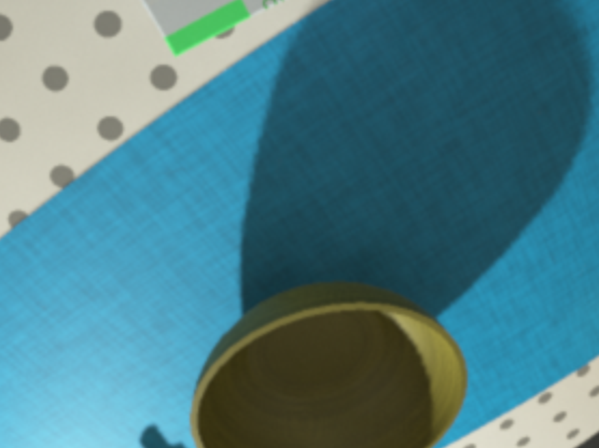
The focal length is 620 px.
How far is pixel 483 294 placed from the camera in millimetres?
300

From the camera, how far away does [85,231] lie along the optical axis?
0.247 metres

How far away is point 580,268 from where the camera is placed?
303mm

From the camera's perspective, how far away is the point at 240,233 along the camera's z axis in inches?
10.23

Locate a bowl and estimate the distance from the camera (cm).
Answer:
[326, 390], 30.9 cm

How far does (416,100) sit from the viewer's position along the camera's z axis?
0.242 meters

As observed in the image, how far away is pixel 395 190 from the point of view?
0.858ft

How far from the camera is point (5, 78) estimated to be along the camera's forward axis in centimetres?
21.0

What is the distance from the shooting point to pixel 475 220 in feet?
0.907
